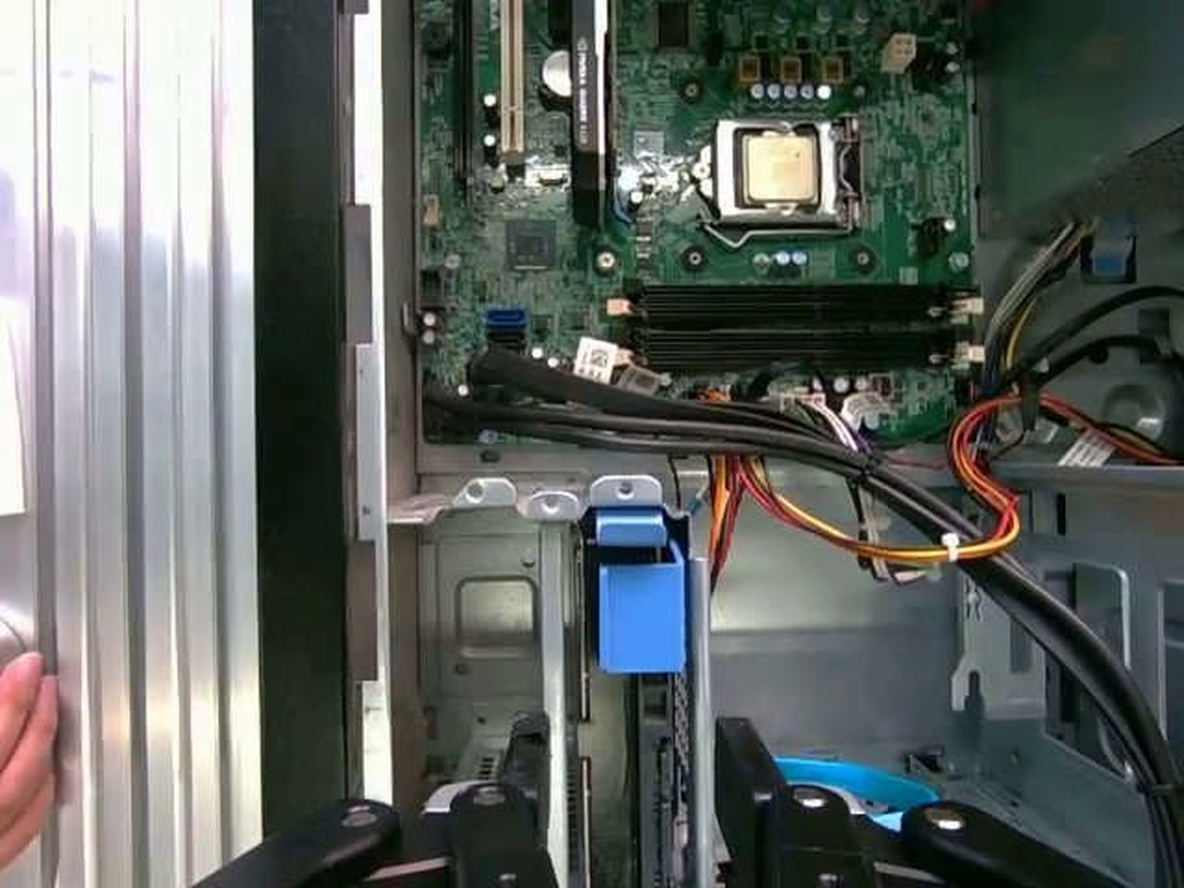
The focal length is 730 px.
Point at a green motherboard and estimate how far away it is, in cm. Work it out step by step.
Pixel: (692, 65)
Edges: (419, 195), (970, 189)
Apparent size = √((970 - 419)² + (195 - 189)²) = 551 px
Actual size ≈ 24.5 cm
Depth = focal length × actual size / apparent size = 730 × 24.5 / 551 = 32.5 cm
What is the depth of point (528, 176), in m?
0.32
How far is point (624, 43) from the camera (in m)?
0.32
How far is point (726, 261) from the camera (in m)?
0.32
